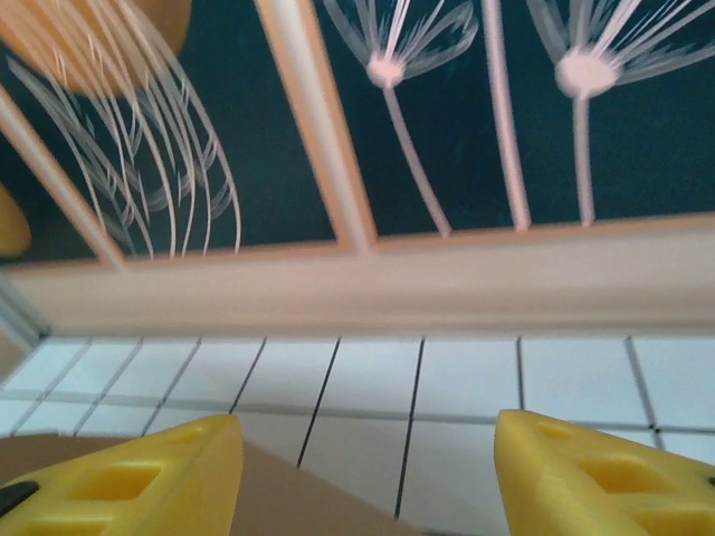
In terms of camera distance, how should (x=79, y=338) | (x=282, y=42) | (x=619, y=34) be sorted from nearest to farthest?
1. (x=619, y=34)
2. (x=282, y=42)
3. (x=79, y=338)

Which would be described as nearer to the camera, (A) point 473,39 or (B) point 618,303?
(A) point 473,39

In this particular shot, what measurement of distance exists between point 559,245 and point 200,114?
362mm

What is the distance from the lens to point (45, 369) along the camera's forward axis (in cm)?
63.1

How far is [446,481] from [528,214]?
245 mm

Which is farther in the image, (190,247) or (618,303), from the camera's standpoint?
(190,247)

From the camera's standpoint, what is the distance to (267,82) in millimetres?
381

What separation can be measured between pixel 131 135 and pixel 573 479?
49.9 centimetres

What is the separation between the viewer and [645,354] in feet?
1.328

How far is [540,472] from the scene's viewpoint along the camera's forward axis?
0.231 ft

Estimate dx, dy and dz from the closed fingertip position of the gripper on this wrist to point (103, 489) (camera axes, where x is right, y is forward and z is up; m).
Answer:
(-0.042, -0.023, 0.000)

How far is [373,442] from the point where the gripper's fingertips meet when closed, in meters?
0.339

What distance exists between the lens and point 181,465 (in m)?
0.069

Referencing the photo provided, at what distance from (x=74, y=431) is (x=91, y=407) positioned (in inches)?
1.32

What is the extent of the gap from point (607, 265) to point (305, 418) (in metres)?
0.331

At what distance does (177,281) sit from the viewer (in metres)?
0.582

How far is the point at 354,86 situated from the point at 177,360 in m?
0.410

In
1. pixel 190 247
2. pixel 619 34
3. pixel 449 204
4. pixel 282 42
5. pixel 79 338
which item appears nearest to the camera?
pixel 619 34

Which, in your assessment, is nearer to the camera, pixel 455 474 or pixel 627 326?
pixel 455 474

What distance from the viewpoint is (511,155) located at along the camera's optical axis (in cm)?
37.3

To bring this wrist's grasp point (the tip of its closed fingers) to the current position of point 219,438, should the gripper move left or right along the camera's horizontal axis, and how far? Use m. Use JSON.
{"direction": "left", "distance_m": 0.028}

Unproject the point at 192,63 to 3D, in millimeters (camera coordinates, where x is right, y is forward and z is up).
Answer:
(-145, 386, 185)

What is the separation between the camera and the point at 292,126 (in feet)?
1.322

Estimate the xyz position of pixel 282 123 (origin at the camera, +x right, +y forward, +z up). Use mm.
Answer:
(-69, 403, 137)

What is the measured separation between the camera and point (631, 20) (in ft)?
0.967

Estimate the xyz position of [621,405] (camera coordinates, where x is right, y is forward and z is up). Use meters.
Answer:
(0.226, 0.374, -0.114)

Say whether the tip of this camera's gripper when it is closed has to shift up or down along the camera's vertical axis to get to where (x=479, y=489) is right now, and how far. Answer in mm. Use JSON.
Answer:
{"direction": "down", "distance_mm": 140}
